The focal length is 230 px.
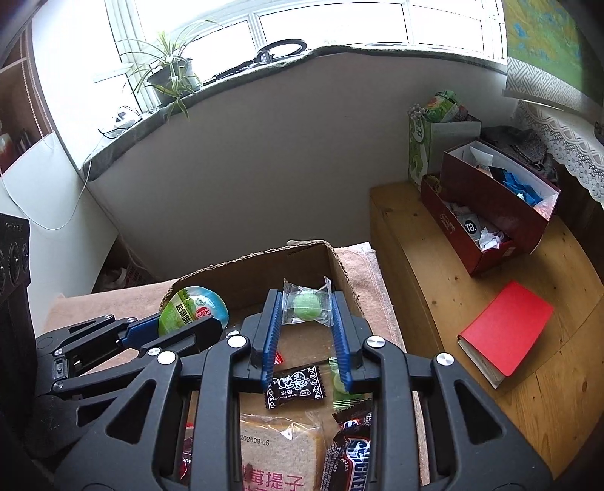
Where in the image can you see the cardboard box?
(339,260)

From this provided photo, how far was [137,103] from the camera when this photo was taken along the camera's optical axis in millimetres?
930

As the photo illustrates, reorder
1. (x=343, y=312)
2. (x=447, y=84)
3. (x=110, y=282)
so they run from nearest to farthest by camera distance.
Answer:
1. (x=343, y=312)
2. (x=447, y=84)
3. (x=110, y=282)

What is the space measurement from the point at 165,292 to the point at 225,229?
52.1 cm

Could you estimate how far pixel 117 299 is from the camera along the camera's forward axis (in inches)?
11.41

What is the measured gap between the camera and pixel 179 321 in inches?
4.95

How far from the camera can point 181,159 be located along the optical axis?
0.579 m

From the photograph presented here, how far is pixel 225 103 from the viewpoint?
49.4cm

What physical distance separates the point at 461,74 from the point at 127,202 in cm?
117.3

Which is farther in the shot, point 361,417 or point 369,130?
point 369,130

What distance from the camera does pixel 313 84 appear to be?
0.489 meters

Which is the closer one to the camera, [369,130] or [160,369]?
[160,369]

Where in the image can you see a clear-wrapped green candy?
[306, 304]

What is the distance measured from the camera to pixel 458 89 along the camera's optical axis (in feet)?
1.585

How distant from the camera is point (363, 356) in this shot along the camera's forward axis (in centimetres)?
7.5

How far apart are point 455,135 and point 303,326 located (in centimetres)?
61.8

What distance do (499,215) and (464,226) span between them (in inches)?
3.81

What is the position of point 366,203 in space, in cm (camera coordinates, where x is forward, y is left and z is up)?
(77.9, -21.8, 12.1)

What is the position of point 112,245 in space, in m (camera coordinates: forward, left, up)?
(0.705, 0.765, -0.026)
